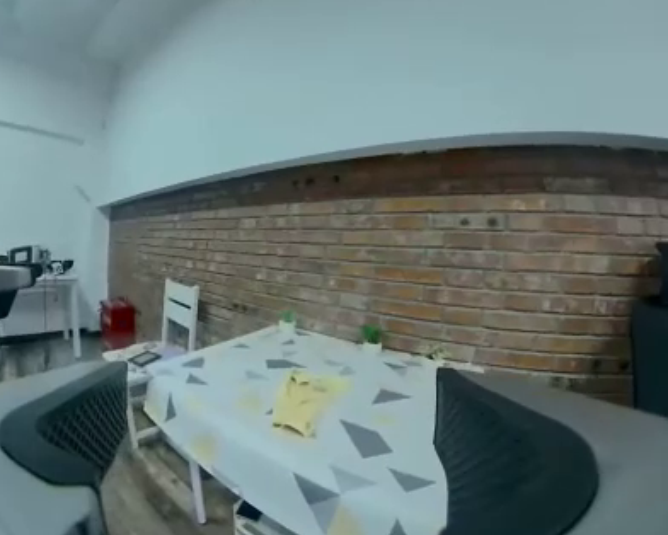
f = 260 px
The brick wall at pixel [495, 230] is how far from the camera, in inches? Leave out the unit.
29.8

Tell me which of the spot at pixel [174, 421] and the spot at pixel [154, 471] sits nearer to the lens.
spot at pixel [174, 421]

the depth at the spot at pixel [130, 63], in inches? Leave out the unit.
63.4

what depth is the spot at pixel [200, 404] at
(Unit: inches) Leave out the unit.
18.2

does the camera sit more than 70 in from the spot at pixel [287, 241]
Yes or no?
no

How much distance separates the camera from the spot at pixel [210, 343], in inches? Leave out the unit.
51.2

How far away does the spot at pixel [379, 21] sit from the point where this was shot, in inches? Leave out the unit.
27.5

